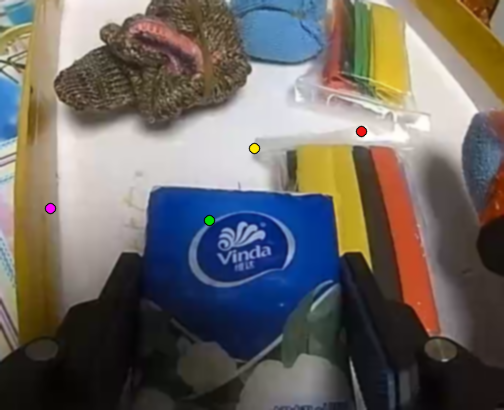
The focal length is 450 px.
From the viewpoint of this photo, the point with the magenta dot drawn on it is 143mm away.
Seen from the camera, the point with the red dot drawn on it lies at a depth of 200mm.
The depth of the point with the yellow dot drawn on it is 186mm.
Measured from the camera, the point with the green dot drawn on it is 109mm away.
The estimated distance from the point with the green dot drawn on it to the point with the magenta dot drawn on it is 68mm.
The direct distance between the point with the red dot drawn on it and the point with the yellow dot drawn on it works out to 52mm.
